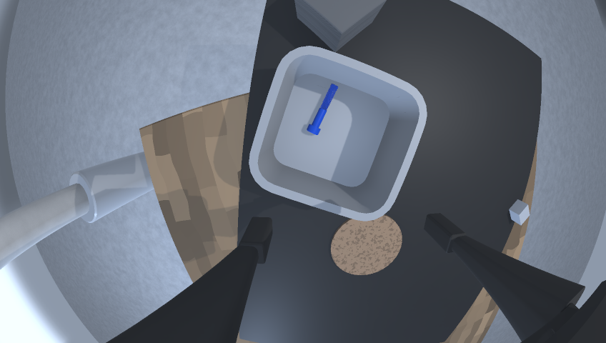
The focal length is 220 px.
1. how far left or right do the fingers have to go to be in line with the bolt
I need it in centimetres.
From here, 0.6 cm left.
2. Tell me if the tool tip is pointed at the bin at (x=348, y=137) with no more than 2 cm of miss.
No
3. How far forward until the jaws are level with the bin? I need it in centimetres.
It's 13.2 cm.
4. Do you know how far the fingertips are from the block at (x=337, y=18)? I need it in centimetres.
About 15.3 cm straight-line.
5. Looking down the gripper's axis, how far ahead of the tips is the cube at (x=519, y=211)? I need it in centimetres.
10.4 cm forward.
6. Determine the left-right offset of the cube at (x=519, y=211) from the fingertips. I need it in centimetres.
That's 29.1 cm right.
